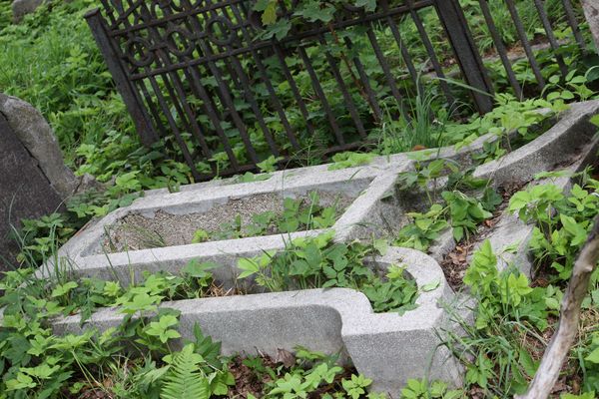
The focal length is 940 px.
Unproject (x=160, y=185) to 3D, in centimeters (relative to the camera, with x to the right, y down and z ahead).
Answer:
(-88, -9, 596)

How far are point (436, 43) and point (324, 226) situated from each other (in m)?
2.90

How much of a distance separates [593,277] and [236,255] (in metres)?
1.55

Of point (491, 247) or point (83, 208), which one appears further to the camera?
point (83, 208)

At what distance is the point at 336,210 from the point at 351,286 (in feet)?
2.97

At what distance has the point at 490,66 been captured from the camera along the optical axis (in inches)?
229

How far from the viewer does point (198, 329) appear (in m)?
4.01

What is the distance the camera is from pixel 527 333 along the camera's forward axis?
11.5ft

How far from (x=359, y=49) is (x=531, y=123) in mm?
1308

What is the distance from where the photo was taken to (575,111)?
474 cm

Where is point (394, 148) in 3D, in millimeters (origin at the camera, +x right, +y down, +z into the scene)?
(524, -283, 5172)

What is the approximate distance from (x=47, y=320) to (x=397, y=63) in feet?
10.9

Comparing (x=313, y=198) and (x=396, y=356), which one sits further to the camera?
(x=313, y=198)

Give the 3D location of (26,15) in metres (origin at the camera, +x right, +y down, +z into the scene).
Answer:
(-3.11, -2.10, 10.71)

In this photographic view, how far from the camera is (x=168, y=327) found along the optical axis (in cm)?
412

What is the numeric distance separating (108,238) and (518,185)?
215 cm

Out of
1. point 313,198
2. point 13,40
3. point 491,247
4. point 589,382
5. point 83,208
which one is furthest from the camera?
point 13,40

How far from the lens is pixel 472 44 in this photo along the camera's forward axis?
5305mm

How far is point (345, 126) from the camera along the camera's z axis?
5938 mm

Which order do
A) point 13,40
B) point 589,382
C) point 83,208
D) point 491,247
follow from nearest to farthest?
point 589,382
point 491,247
point 83,208
point 13,40

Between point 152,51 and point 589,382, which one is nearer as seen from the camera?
point 589,382

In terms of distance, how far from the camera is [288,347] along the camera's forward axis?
155 inches

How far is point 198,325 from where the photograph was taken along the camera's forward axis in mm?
4027
